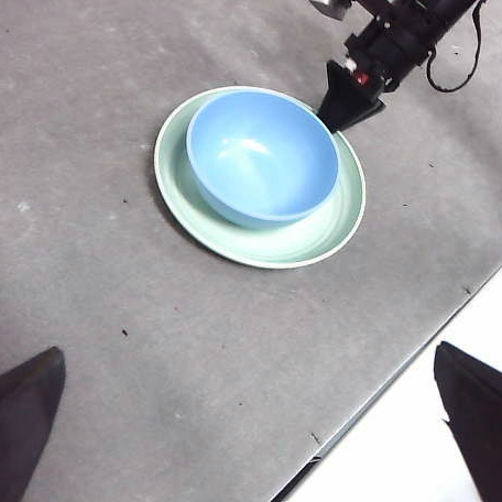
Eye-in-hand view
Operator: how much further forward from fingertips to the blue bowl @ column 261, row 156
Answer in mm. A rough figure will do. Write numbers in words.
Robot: Three hundred ninety-one millimetres.
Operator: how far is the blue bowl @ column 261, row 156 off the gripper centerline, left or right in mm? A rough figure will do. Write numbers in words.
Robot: Right by nine millimetres.
